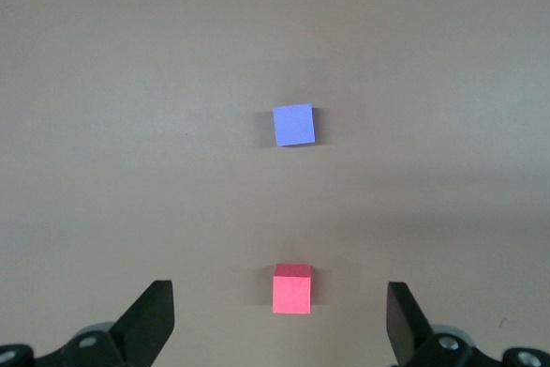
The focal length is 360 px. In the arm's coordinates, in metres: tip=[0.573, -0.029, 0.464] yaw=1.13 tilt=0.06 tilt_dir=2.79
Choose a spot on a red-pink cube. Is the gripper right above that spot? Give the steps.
Red-pink cube: pixel (292, 278)
Where the gripper would land: (299, 193)
Error right in the picture ~ -0.011 m
Error up in the picture ~ -0.131 m
Picture right, in the arm's axes = (cos(yaw), sin(yaw)) = (cos(1.13), sin(1.13)) = (0.427, 0.904)
Picture up, in the arm's axes = (-sin(yaw), cos(yaw)) = (-0.904, 0.427)
Move = error right * picture right + error up * picture up = -0.011 * (0.427, 0.904) + (-0.131) * (-0.904, 0.427) = (0.114, -0.066) m
New position = tip + move = (0.573, -0.029) + (0.114, -0.066) = (0.687, -0.095) m
Length of the move = sqrt(0.114**2 + (-0.066)**2) = 0.132 m
Lined up (within 0.02 m)? 0.132 >= 0.02, so no
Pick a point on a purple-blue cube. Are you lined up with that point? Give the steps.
Purple-blue cube: pixel (294, 126)
Where the gripper would land: (299, 193)
Error right in the picture ~ -0.004 m
Error up in the picture ~ 0.111 m
Picture right, in the arm's axes = (cos(yaw), sin(yaw)) = (cos(1.13), sin(1.13)) = (0.427, 0.904)
Picture up, in the arm's axes = (-sin(yaw), cos(yaw)) = (-0.904, 0.427)
Move = error right * picture right + error up * picture up = -0.004 * (0.427, 0.904) + 0.111 * (-0.904, 0.427) = (-0.102, 0.044) m
New position = tip + move = (0.573, -0.029) + (-0.102, 0.044) = (0.471, 0.015) m
Length of the move = sqrt((-0.102)**2 + 0.044**2) = 0.111 m
Lined up (within 0.02 m)? 0.111 >= 0.02, so no
